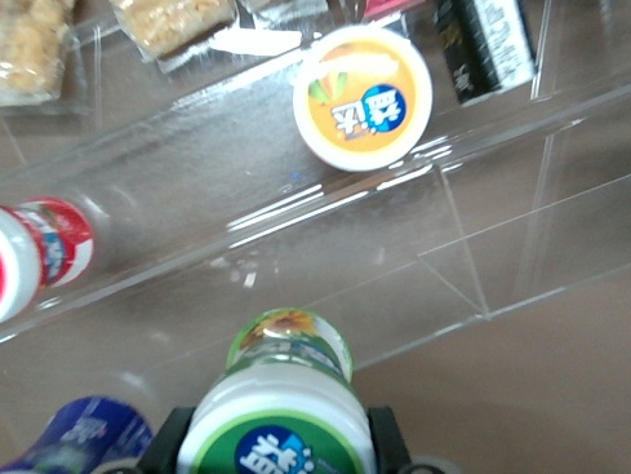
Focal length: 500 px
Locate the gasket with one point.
Not in the image
depth of the green gum at (276, 461)
(Unit: centimeters) Roughly is fine. Say it as you would aloud.
Twelve centimetres
